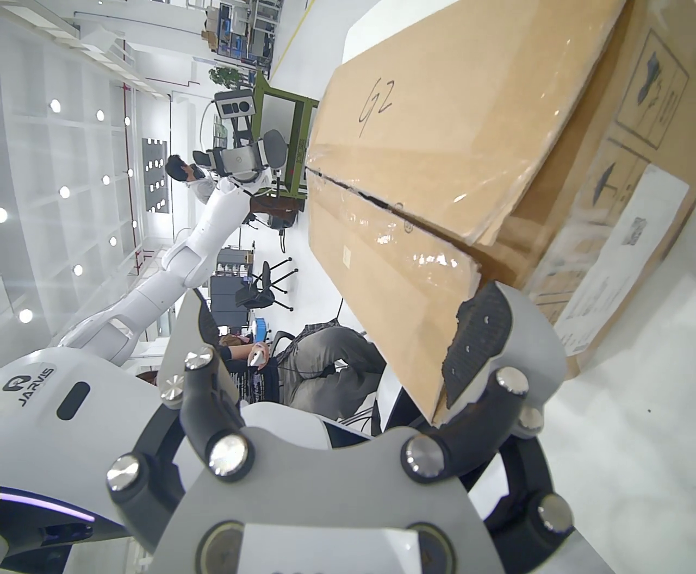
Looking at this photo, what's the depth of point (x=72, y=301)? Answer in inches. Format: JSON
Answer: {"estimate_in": 171.4}
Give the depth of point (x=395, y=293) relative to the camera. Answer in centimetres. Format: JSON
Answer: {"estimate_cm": 18.3}
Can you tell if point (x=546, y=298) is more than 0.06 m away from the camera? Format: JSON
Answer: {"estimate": true}
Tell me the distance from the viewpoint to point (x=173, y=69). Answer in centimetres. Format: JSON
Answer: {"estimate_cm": 519.4}
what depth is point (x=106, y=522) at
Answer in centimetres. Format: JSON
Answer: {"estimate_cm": 31.1}
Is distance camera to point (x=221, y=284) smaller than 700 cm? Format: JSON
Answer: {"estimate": true}
